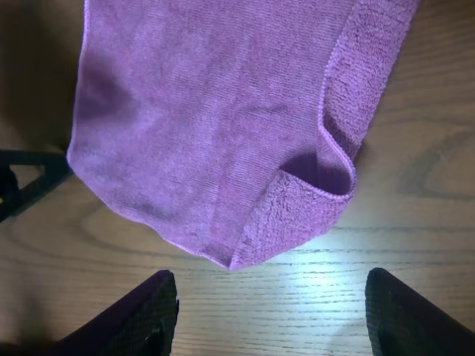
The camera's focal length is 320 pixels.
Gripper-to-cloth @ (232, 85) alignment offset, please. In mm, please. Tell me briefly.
It needs 29 mm left and 31 mm up.
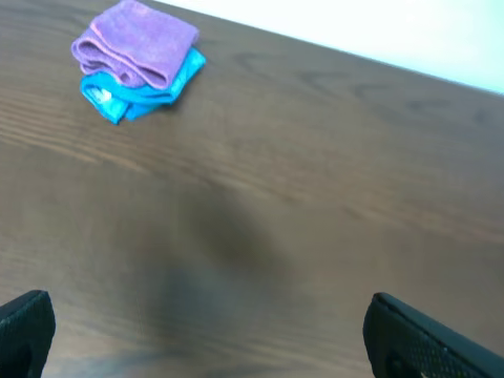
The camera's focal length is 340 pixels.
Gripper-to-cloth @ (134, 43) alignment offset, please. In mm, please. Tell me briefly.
It needs 84 mm left and 51 mm up.
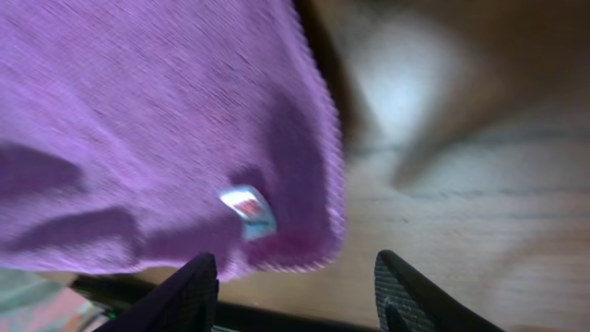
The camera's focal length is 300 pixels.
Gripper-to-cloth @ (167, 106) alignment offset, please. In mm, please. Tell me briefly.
It needs 46 mm left and 45 mm up.
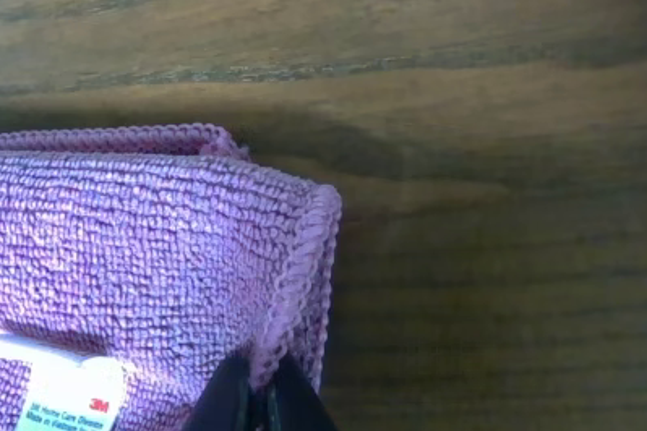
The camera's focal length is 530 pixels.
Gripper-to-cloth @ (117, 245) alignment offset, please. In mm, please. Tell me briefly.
It needs 25 mm left and 23 mm up.
